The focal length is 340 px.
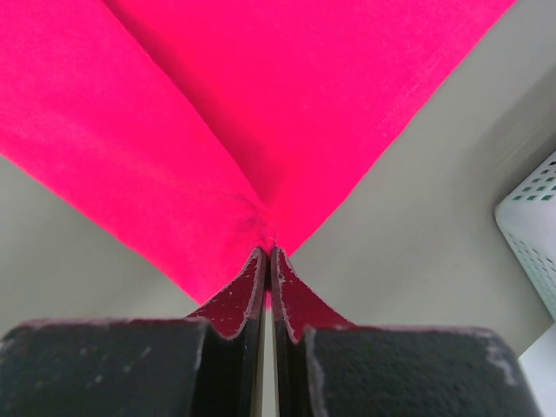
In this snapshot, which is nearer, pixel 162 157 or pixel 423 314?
pixel 162 157

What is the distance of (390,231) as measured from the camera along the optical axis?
0.28 meters

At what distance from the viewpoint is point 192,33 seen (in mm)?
215

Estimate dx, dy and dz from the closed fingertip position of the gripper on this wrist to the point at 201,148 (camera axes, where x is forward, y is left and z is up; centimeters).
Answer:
(7.6, 4.7, 6.2)

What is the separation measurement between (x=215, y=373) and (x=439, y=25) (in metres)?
0.30

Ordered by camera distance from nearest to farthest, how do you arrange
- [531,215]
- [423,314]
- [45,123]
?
1. [45,123]
2. [531,215]
3. [423,314]

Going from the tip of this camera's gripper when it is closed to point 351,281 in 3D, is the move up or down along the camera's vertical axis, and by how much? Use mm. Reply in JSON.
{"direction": "down", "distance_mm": 37}

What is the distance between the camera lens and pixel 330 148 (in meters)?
0.25

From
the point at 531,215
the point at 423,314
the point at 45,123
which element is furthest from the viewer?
the point at 423,314

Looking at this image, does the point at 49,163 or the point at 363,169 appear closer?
the point at 49,163

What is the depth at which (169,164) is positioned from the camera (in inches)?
8.68

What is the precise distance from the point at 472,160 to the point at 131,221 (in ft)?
0.89

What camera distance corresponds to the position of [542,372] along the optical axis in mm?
368

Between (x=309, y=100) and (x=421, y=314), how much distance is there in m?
0.21

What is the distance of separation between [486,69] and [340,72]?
0.13 meters

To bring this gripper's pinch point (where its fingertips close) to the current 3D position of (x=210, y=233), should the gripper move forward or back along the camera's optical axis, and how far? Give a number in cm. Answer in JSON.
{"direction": "forward", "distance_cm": 8.5}

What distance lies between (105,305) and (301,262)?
0.15 meters

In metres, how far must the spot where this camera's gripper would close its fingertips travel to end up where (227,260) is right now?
0.09

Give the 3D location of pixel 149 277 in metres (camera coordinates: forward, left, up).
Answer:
(0.243, 0.092, -0.047)

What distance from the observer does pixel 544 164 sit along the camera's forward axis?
289 millimetres

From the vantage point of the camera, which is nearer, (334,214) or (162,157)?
(162,157)

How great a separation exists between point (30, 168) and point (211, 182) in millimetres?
110

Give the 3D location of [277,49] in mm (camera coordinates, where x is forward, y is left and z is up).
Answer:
(228, 0, 109)

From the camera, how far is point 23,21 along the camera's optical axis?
19.2 cm

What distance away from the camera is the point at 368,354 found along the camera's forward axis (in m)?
0.03

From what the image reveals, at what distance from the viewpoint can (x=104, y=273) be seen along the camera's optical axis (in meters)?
0.24

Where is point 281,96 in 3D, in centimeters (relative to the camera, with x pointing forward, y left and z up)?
(23.5, -0.2, 7.9)
